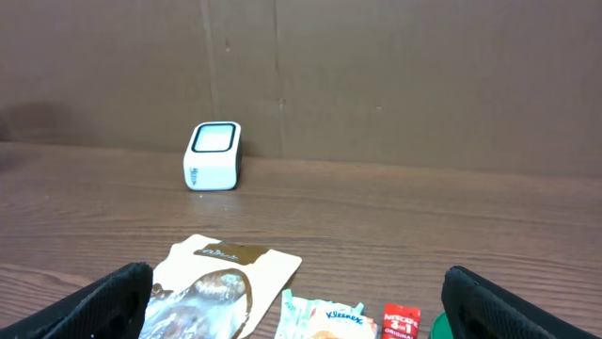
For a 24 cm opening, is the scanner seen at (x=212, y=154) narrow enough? yes
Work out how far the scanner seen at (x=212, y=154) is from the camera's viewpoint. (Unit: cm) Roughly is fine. about 52 cm
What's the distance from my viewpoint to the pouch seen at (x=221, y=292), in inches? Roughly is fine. about 13 in
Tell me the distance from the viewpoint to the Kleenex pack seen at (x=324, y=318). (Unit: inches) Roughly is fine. about 11 in
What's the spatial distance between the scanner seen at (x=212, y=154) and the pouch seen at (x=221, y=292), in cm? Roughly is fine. about 26 cm
